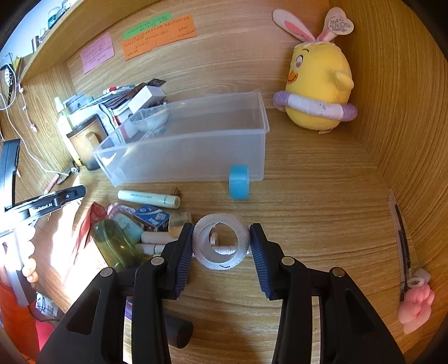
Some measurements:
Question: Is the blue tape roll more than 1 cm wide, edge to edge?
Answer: Yes

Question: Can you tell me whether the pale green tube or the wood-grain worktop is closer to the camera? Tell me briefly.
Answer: the wood-grain worktop

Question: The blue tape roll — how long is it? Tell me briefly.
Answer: around 3.8 cm

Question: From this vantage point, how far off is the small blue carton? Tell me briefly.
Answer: Roughly 18.8 cm.

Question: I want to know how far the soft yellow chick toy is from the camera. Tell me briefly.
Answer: Roughly 19.8 cm.

